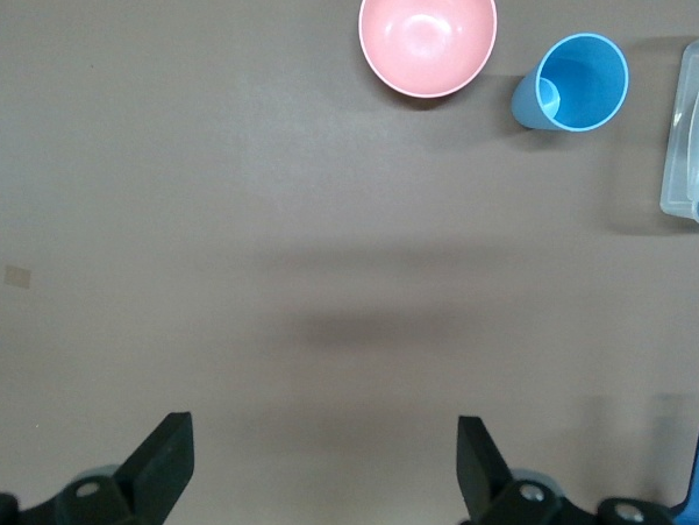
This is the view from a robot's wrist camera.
Which is at less depth: the surface at (535, 442) or the surface at (165, 496)?
=> the surface at (165, 496)
Estimate the real-world distance between the surface at (364, 468) and the surface at (230, 447).
=> ~0.17 metres
Please give distance of the surface at (165, 496) from the surface at (518, 452).
=> ~0.55 metres
How far does the camera sit from the surface at (348, 243)?
=> ~0.53 metres
Along the viewing direction, how far away is the surface at (364, 468)?
=> ~0.58 metres
